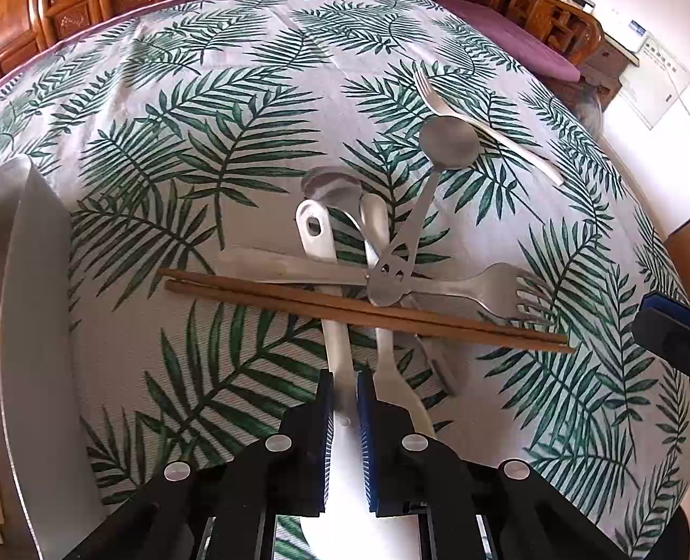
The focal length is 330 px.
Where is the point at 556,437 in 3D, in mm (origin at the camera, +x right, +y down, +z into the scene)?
(115, 83, 135)

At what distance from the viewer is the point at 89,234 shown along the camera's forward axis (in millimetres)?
147

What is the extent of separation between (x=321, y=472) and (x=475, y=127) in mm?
264

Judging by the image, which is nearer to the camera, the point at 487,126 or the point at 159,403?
the point at 159,403

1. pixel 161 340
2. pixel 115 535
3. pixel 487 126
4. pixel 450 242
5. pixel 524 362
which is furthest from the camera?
pixel 487 126

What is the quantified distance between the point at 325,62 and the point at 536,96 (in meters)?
0.253

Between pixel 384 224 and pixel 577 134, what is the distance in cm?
30.9

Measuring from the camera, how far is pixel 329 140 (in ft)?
0.651

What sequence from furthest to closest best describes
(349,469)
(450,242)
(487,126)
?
(487,126) → (450,242) → (349,469)

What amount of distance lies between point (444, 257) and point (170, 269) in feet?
0.465

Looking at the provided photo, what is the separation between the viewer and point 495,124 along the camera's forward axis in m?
0.243

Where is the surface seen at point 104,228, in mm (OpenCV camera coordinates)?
(-138, -31, 150)

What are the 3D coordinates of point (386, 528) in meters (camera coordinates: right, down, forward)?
(0.015, 0.089, 0.093)

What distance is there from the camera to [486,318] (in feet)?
0.517

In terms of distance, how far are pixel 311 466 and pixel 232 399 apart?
6.7 cm

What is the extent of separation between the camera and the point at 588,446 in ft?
0.439

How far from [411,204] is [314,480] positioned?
6.11 inches

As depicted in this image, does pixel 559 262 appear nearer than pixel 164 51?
Yes

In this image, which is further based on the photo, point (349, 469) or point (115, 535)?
point (349, 469)

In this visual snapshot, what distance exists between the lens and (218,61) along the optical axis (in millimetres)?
235

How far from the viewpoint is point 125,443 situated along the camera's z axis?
10.8 cm

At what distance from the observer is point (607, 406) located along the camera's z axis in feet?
0.479

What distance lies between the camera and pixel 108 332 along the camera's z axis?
5.00 inches
